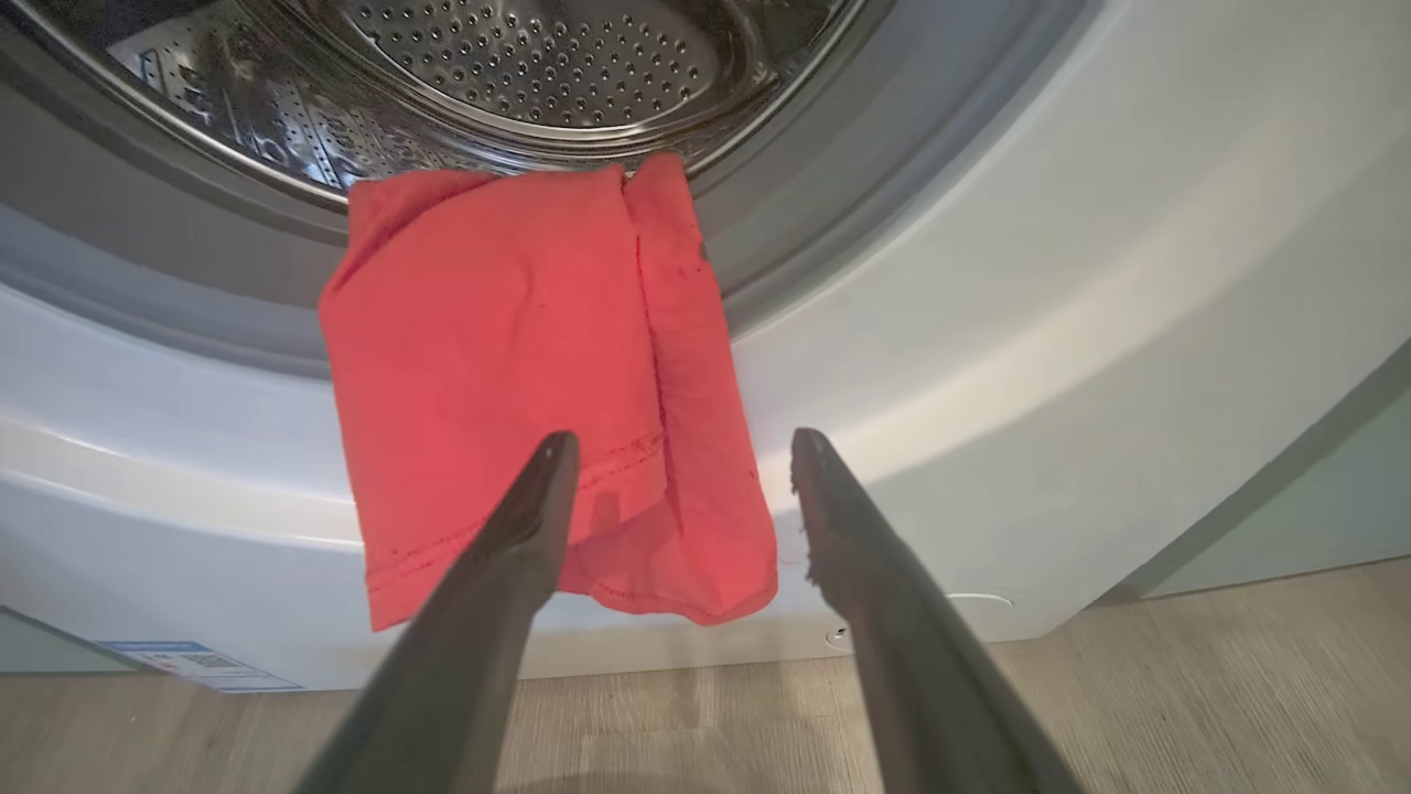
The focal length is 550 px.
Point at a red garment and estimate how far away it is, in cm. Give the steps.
Pixel: (521, 315)
Opposite edges: (342, 435), (733, 369)
Apparent size = sqrt((733 - 342)^2 + (435 - 369)^2) = 397 px
True size ≈ 11.8 cm
Distance = focal length * true size / apparent size = 550 * 11.8 / 397 = 16.3 cm
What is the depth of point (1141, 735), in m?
0.370
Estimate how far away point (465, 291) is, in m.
0.156
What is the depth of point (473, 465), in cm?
15.8
